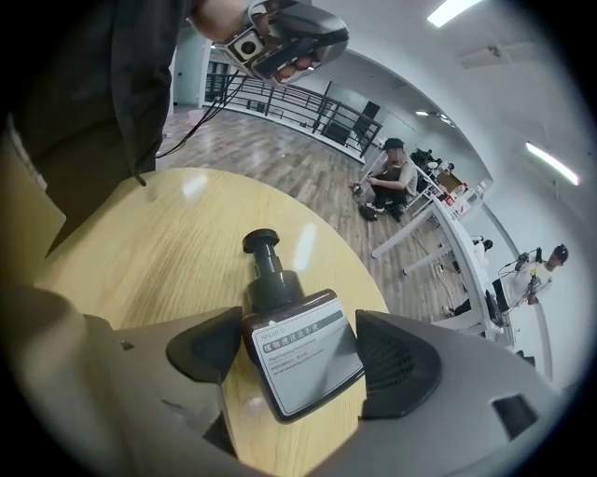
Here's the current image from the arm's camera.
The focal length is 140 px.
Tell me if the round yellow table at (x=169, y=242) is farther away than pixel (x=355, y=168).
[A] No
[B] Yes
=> A
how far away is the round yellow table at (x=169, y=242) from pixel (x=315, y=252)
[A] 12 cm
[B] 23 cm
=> B
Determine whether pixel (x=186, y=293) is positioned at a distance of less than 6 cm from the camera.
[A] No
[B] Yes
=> A
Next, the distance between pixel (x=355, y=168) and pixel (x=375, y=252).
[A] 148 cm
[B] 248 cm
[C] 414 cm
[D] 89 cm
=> B
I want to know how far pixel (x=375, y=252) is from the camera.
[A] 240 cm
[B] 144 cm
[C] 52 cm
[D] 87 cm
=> B
